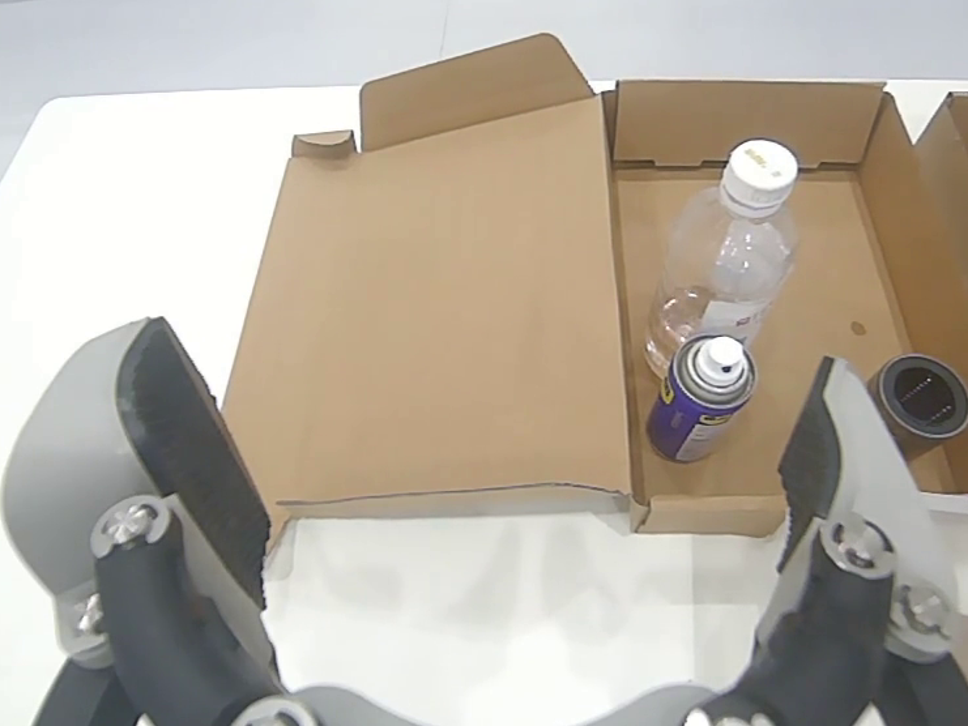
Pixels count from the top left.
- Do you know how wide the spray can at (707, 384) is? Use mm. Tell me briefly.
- The spray can at (707, 384) is approximately 39 millimetres in width.
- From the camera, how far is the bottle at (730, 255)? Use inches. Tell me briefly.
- The estimated depth of the bottle at (730, 255) from the camera is 11.9 inches.
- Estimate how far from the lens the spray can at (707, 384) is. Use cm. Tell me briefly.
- The estimated depth of the spray can at (707, 384) from the camera is 31.2 centimetres.
